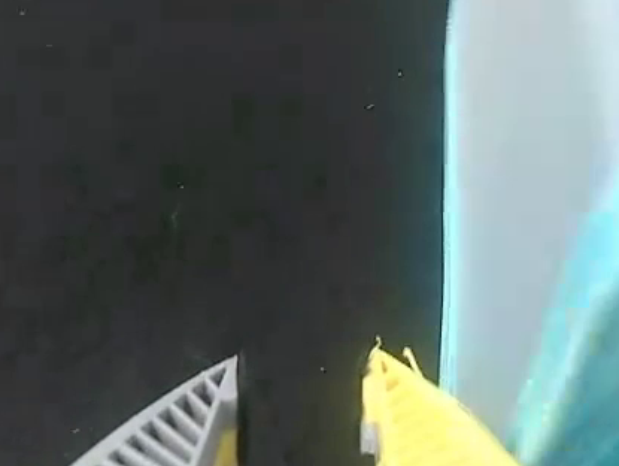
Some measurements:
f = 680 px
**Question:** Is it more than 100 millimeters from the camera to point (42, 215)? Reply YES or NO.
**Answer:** YES.

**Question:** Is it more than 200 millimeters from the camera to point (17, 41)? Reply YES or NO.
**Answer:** YES.

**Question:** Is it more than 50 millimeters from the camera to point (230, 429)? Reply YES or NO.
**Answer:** YES.

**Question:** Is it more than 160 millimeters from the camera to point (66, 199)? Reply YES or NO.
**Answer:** YES.

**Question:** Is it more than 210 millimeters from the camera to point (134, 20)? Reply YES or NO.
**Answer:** YES.

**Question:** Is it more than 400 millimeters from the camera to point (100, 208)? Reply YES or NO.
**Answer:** NO.

